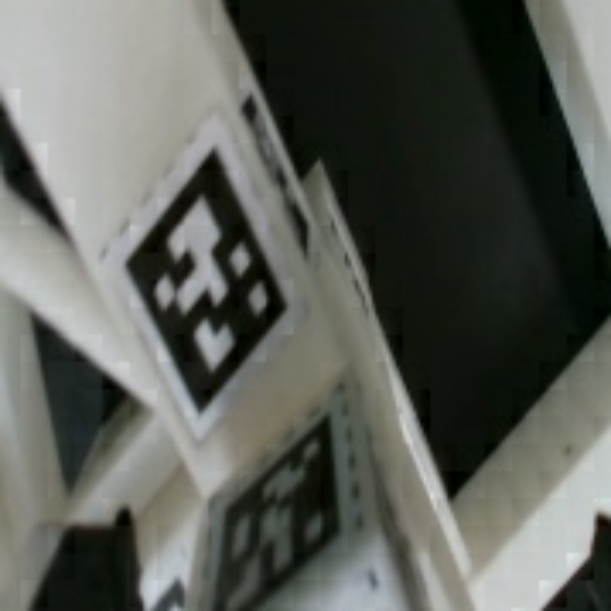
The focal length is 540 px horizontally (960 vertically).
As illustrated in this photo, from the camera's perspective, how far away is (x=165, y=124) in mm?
89

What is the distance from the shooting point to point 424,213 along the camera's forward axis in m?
0.192

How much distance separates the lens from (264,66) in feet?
0.599

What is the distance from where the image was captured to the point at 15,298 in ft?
0.363

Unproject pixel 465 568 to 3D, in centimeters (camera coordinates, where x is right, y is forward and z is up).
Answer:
(5.6, 18.8, -5.2)

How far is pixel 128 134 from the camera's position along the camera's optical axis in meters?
0.089

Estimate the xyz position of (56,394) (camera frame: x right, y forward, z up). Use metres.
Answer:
(-0.091, 0.204, -0.018)

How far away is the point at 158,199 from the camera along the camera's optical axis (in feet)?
0.298

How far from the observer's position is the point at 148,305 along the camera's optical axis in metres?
0.094

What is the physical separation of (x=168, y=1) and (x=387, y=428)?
0.063 meters

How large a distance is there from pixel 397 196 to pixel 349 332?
9.2 centimetres

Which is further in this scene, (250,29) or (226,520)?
(250,29)

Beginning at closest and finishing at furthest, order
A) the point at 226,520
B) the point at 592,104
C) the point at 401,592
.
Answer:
the point at 401,592 → the point at 226,520 → the point at 592,104

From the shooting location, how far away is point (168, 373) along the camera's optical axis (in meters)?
0.096

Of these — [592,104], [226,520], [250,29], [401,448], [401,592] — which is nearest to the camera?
[401,592]

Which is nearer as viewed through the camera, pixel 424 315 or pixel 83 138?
pixel 83 138

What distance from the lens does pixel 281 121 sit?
0.186m

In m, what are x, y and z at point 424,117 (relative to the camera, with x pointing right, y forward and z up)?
(0.042, 0.186, 0.037)

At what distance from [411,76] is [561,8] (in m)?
0.048

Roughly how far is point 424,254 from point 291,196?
0.314ft

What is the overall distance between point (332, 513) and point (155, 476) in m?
0.050

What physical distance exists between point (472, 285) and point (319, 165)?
62mm
